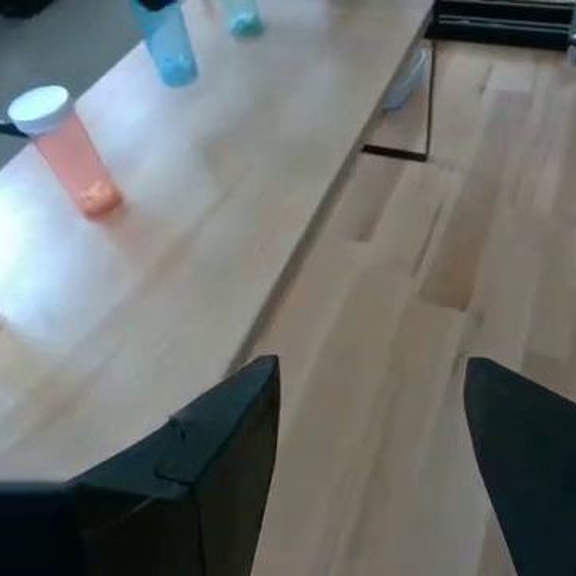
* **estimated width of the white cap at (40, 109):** 2.6 cm
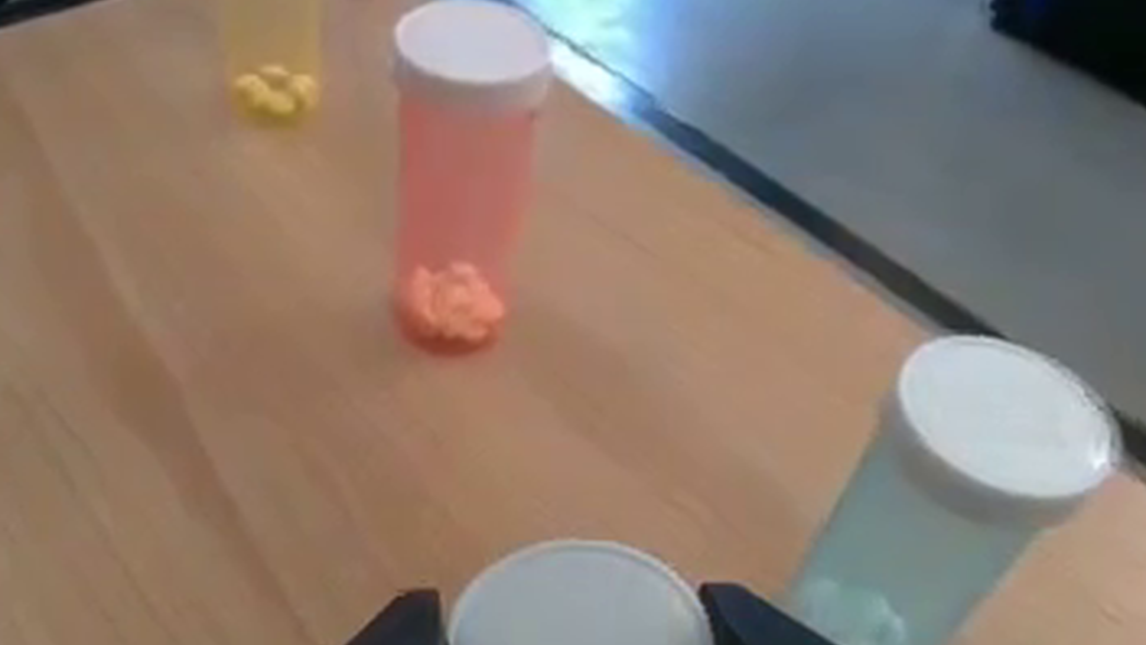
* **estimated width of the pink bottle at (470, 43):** 2.3 cm
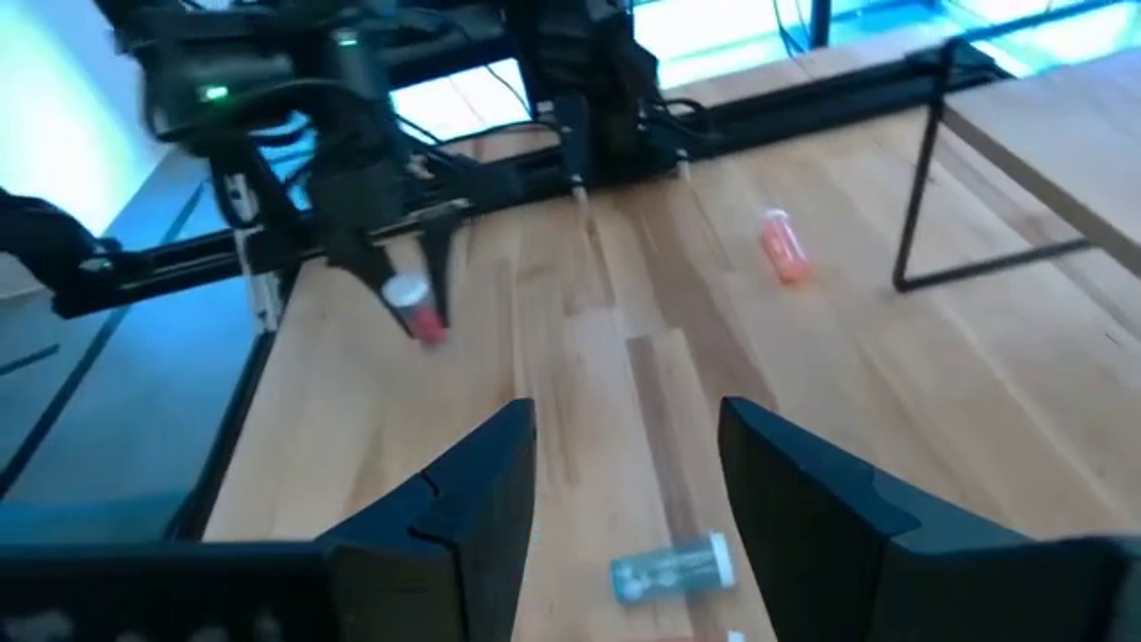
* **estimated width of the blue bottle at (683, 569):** 2.3 cm
